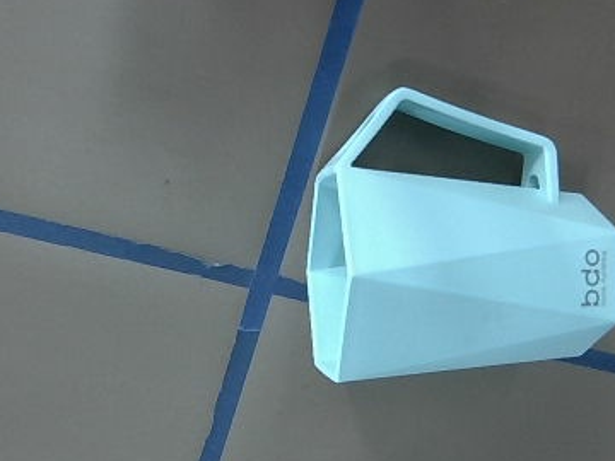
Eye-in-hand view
[request] What is the depth value of the point at (7, 262)?
[reply] Roughly 0.354 m.
[request] Which of the point at (369, 243) or the point at (450, 130) is the shorter distance from the camera?
[reply] The point at (369, 243).
[request] How far does the point at (318, 340) sit from the point at (7, 262)?
[reply] Roughly 0.142 m.
[request] Quick one: depth of the point at (318, 340)?
[reply] Roughly 0.343 m.
[request] How far is the point at (166, 402) from me, looking through this camera?
[reply] Roughly 0.391 m.
[request] Report the depth value at the point at (67, 222).
[reply] Roughly 0.348 m.
[request] Find out if the point at (475, 84) is farther than 0.5 m from the camera
[reply] No.
